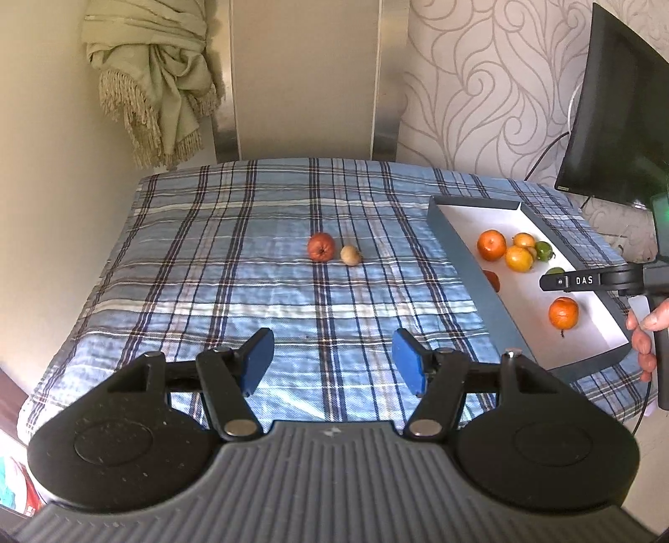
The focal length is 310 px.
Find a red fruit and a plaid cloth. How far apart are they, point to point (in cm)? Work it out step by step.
Red fruit: pixel (321, 246), depth ≈ 35.6 cm
Plaid cloth: pixel (251, 292), depth ≈ 32.6 cm
Gap across the image ≈ 8.9 cm
Depth gap = 35.6 − 32.6 = 3.0 cm
Straight-line distance = √(gap across the image² + depth gap²) = √(8.9² + 3.0²) = 9.4 cm
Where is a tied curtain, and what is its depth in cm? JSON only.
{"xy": [151, 83], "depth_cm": 37.3}
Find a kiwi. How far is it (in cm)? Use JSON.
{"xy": [350, 254], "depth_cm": 35.7}
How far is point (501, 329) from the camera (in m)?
0.26
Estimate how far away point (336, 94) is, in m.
0.56
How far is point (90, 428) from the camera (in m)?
0.05
